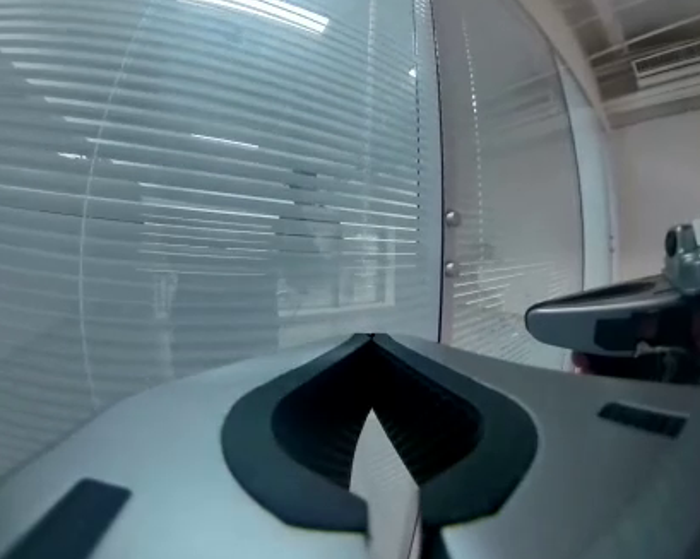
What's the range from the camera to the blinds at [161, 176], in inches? 9.4 inches.
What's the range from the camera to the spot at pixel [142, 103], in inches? 8.2 inches.
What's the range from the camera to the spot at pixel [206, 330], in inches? 11.4 inches.
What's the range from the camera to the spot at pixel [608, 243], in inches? 52.8 inches.
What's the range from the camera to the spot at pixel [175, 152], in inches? 9.5 inches.
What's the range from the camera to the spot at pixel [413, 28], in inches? 14.2 inches.
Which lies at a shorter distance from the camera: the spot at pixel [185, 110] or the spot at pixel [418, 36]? The spot at pixel [185, 110].
